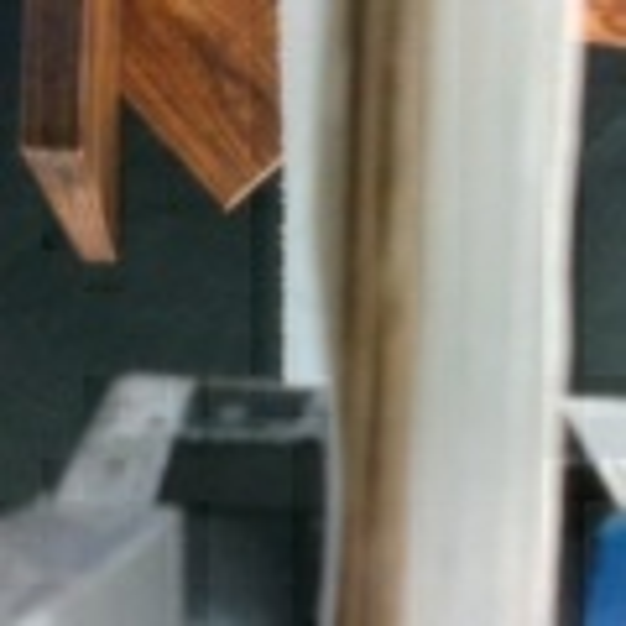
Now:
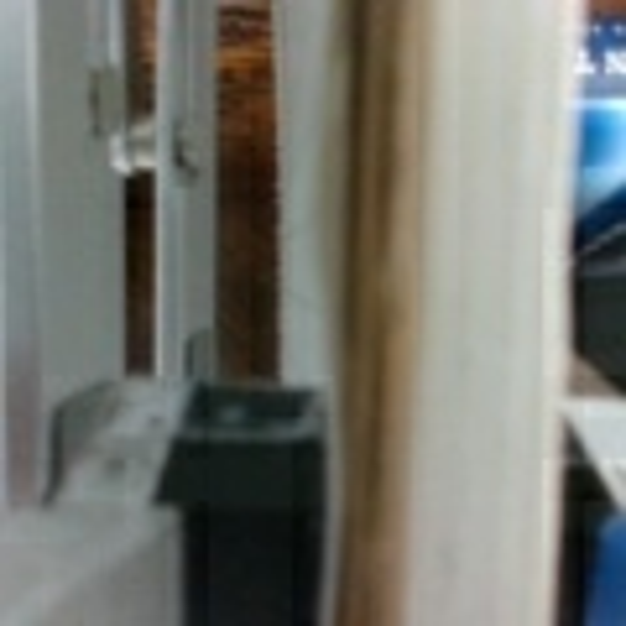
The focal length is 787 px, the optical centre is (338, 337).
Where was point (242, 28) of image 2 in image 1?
out of view
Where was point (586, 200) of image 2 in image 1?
out of view
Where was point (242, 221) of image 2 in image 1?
out of view
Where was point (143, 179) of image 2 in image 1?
out of view
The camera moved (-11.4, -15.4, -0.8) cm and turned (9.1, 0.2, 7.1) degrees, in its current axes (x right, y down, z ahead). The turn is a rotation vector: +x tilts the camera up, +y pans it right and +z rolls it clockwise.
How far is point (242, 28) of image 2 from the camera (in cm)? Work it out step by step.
In image 1: out of view, so can't triangulate
Depth by eye ~ 24.1 cm
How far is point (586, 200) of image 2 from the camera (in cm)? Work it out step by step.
In image 1: out of view, so can't triangulate
Depth by eye ~ 30.9 cm
